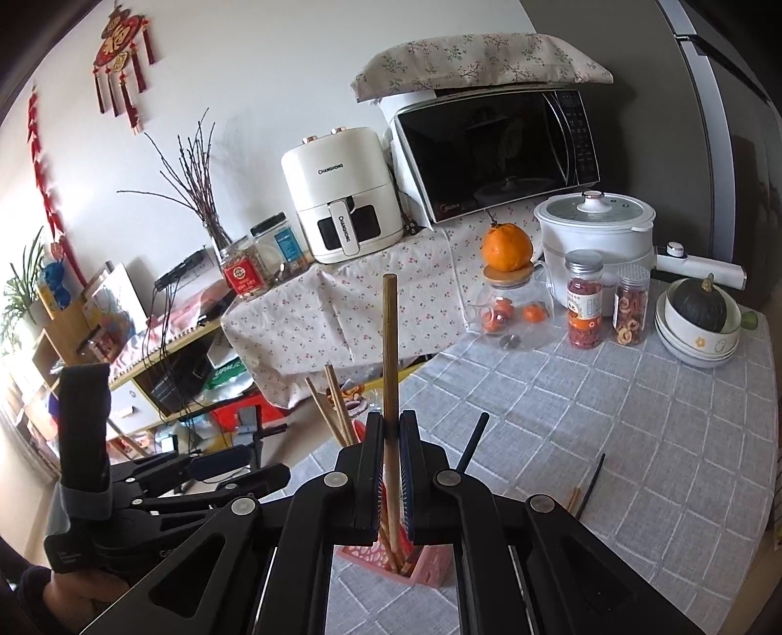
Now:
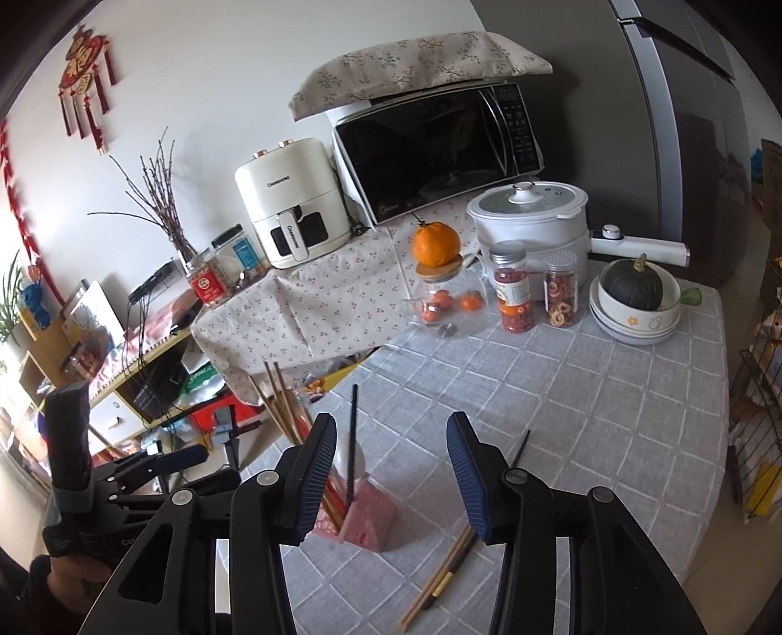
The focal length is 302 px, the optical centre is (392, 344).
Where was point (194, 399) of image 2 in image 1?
[217, 396]
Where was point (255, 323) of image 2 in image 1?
[293, 320]
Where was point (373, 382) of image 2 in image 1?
[430, 394]
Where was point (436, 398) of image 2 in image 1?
[503, 416]
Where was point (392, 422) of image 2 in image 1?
[454, 439]
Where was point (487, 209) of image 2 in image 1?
[557, 215]
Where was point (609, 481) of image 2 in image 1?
[679, 508]
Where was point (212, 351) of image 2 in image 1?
[242, 347]
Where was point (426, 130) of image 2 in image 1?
[491, 129]
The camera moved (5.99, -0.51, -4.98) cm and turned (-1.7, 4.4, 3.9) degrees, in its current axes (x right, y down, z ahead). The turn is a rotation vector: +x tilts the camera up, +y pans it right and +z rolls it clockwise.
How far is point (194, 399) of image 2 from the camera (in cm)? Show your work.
Match in image 1: (217, 396)
Lens distortion: too large to triangulate
Depth by eye ≈ 78.5 cm
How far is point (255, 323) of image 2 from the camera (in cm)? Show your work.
Match in image 1: (293, 320)
Lens distortion: too large to triangulate
Depth by eye ≈ 72.3 cm
